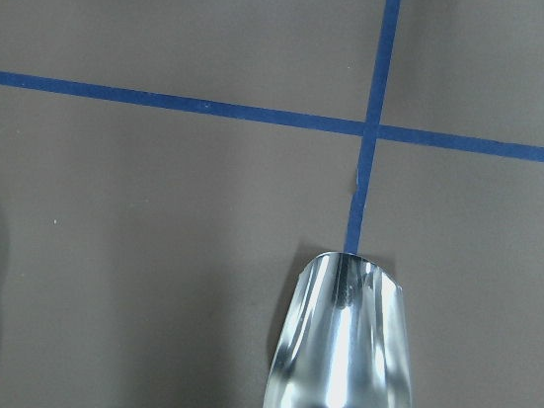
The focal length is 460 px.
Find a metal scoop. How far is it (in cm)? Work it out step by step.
Position in the image: (342, 354)
Opposite edges: (282, 329), (405, 329)
Apparent size = 405 - 282 = 123 px
Physical size: about 8.5 cm
Depth = focal length * physical size / apparent size = 460 * 8.5 / 123 = 31.8 cm
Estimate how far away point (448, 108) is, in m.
0.319
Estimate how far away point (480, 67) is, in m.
0.316
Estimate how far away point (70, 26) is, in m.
0.337
